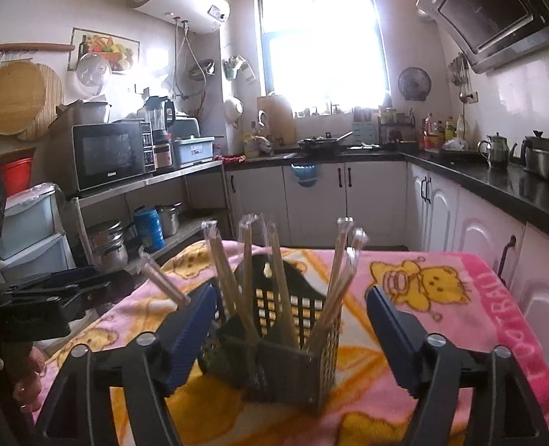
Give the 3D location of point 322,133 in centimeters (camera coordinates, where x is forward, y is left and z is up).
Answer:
(203.8, -39.8, 77.0)

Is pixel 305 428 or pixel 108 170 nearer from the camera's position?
pixel 305 428

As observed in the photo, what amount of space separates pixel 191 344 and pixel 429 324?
0.372 metres

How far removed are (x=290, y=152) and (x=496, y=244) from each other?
1.830m

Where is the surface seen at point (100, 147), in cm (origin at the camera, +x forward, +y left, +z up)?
(82.1, 71.9, 30.9)

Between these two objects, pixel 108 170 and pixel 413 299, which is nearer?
pixel 413 299

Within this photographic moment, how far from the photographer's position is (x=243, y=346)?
230mm

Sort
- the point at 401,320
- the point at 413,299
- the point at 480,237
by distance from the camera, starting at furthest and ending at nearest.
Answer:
the point at 480,237 > the point at 413,299 > the point at 401,320

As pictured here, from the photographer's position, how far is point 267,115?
2073mm

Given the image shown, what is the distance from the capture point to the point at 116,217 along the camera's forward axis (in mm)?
1273

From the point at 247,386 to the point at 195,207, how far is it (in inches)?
71.09

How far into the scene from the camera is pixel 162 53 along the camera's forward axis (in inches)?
57.67

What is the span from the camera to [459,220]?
0.669 metres

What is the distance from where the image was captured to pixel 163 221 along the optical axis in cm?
129.2

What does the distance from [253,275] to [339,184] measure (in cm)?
139.9

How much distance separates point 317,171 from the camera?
156.7 centimetres

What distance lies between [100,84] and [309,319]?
1.492 metres

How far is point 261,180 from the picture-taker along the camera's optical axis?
172.8 centimetres

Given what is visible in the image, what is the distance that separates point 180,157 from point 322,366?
4.733 ft

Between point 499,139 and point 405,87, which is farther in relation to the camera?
point 405,87

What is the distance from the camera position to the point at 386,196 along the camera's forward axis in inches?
59.32

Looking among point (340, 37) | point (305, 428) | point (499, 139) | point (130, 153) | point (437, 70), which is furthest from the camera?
point (340, 37)

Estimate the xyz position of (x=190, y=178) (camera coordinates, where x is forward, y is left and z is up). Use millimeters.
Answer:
(1874, 654, 343)
